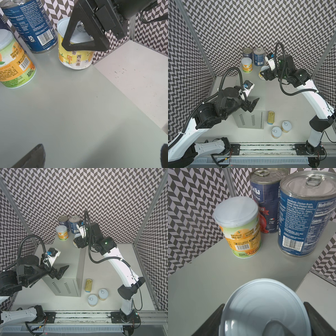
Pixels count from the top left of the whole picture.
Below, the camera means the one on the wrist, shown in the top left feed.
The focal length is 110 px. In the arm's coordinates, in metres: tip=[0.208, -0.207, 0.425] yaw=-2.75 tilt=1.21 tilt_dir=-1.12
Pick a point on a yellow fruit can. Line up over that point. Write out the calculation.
Yellow fruit can: pixel (77, 59)
Where the gripper would land: (108, 166)
Gap right in the picture ≈ -0.049 m
Gap up in the picture ≈ 0.164 m
Picture right, in the arm's axes = (cos(yaw), sin(yaw)) = (cos(-2.75), sin(-2.75)) = (-0.924, -0.382)
Picture up, in the arm's axes = (-sin(yaw), cos(yaw)) = (0.382, -0.924)
Move = gap right × picture right + gap up × picture up = -0.049 × (-0.924, -0.382) + 0.164 × (0.382, -0.924) = (0.108, -0.133) m
Goal = tip + move = (0.208, -0.207) + (0.108, -0.133) = (0.316, -0.340) m
Distance to move = √(0.108² + (-0.133)²) = 0.171 m
Lined up before moving (within 0.02 m)? 0.171 ≥ 0.02, so no
